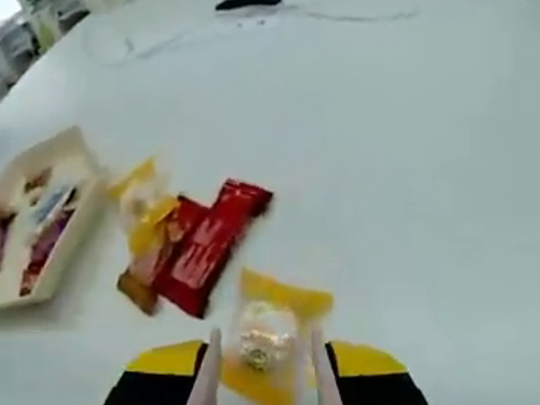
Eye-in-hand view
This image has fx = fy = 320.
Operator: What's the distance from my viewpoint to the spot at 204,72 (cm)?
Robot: It's about 35.1 centimetres away.
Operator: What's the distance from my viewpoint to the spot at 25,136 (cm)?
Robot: It's about 39.9 centimetres away.
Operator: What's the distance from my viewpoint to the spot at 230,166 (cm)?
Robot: It's about 24.9 centimetres away.
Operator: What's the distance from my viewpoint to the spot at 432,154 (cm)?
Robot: It's about 21.4 centimetres away.
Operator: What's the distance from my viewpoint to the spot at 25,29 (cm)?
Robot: It's about 276.2 centimetres away.
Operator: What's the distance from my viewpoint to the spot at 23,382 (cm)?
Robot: It's about 16.8 centimetres away.
